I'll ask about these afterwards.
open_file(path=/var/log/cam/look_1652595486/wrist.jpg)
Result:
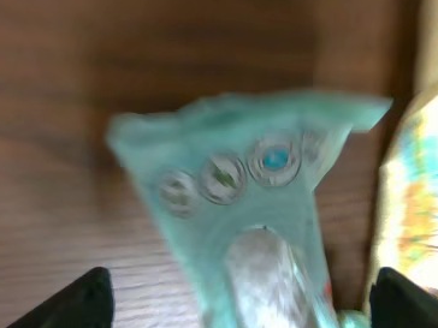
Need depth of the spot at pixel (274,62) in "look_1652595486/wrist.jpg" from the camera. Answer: ~12.3 centimeters
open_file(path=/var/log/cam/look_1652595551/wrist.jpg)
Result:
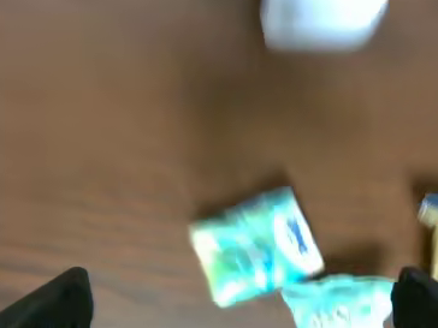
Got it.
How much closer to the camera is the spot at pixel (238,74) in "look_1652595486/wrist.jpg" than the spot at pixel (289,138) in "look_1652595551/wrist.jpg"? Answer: 16.9 centimeters
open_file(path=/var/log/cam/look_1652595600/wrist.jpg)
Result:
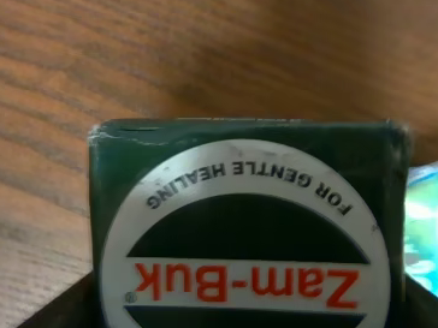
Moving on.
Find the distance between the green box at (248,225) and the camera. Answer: ~7.4 centimeters
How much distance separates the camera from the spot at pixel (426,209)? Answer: ~14.4 centimeters
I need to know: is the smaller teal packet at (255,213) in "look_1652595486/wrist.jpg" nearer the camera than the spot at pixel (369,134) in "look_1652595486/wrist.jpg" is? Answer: Yes
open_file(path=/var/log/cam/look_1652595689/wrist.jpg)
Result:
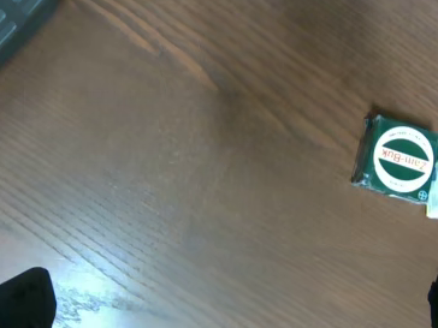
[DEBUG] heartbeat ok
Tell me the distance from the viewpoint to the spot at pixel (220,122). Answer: ~33.6 centimeters
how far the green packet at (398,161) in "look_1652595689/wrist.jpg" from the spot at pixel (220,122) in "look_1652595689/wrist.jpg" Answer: ~15.4 centimeters
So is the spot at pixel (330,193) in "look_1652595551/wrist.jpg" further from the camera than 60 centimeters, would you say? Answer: No
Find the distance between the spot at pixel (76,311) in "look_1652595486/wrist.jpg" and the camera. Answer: ~7.8 centimeters
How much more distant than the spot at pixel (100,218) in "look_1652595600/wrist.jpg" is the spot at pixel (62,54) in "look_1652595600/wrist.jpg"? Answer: ~8.1 centimeters
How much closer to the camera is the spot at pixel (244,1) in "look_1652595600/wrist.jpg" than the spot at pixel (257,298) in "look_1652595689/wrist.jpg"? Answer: 16.5 centimeters
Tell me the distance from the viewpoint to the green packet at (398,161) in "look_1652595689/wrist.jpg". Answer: ~32.2 centimeters
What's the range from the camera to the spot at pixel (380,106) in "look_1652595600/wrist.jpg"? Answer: ~17.2 centimeters
